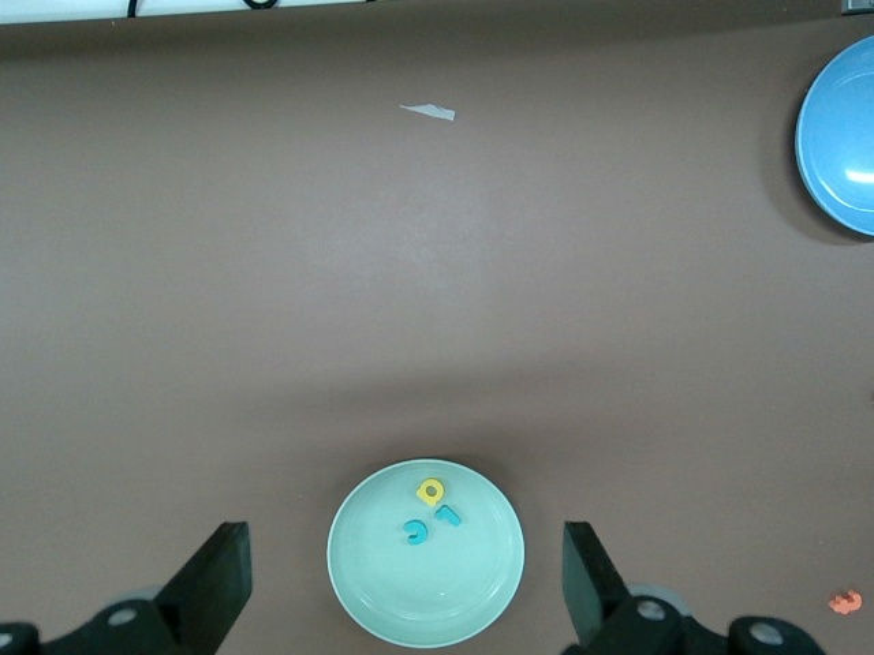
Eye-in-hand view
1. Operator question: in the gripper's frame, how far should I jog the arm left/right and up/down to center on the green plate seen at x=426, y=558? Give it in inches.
0.2 inches to the left, 8.1 inches down.
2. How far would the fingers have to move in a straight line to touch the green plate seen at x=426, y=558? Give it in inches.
Approx. 16.7 inches.
